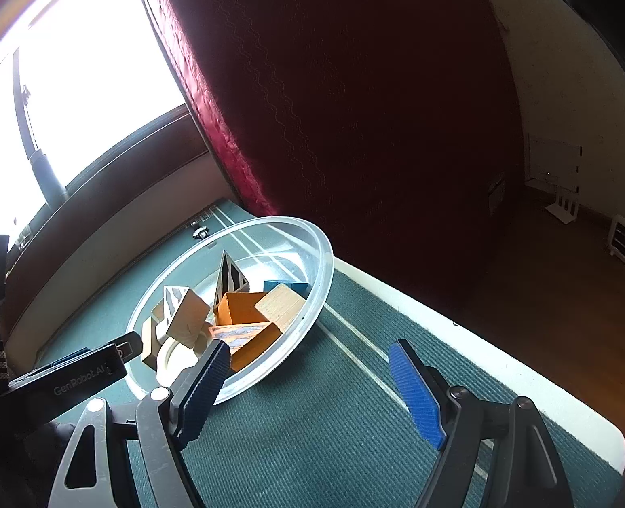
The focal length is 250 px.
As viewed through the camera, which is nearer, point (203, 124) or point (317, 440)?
point (317, 440)

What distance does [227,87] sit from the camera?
285mm

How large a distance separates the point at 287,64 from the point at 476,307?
950mm

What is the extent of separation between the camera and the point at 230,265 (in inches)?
8.63

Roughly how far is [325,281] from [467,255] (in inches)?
30.67

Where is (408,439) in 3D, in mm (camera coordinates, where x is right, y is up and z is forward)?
(52, -98, 99)

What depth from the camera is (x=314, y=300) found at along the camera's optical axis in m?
0.16

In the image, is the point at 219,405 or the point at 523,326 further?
the point at 523,326

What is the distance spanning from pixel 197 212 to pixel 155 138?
0.722ft

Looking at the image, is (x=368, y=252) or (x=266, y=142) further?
(x=368, y=252)

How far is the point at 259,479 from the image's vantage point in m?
0.10

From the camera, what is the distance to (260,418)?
0.14 m

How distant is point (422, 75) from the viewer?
419mm

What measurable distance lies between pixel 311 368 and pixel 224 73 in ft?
1.25

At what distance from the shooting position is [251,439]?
0.404 feet

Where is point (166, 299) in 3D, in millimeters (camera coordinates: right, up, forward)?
(-123, -36, 183)

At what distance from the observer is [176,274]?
0.925 feet

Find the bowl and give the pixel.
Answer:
[322, 270]
